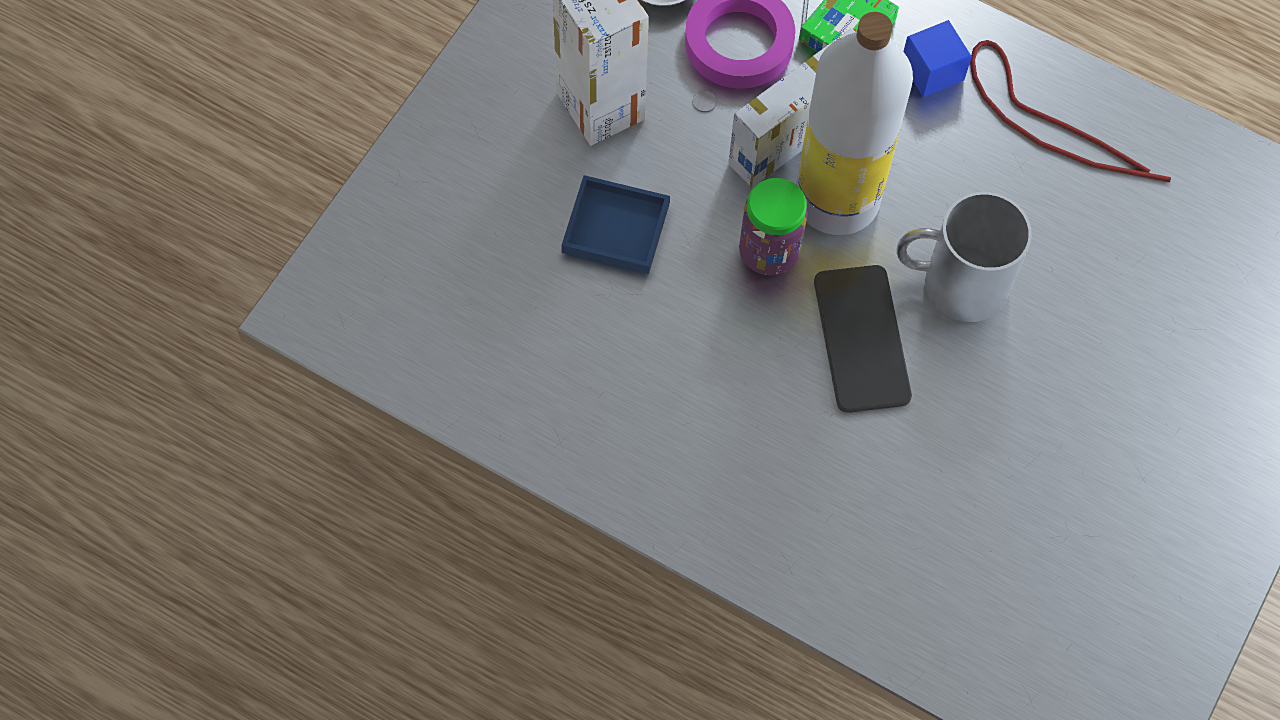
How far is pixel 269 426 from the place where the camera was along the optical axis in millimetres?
2584

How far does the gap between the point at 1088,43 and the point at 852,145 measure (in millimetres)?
1115

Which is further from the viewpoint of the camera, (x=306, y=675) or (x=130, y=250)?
(x=130, y=250)

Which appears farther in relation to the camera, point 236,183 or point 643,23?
point 236,183

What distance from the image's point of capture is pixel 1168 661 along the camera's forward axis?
1840mm

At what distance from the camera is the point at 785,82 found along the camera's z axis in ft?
6.465

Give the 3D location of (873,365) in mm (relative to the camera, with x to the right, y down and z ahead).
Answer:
(228, 5, 1948)

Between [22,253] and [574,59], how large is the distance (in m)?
1.067

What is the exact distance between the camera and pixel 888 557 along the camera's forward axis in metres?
1.877

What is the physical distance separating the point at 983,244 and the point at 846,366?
19.3 centimetres

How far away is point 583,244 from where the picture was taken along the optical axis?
2003mm

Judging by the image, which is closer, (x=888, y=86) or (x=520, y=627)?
(x=888, y=86)

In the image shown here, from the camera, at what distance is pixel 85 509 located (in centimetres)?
253.4

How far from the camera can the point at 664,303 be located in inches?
78.00

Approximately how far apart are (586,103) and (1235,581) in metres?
0.777

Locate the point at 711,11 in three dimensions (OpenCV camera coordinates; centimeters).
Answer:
(7.5, -36.7, 209.7)

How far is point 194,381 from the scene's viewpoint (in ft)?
8.557
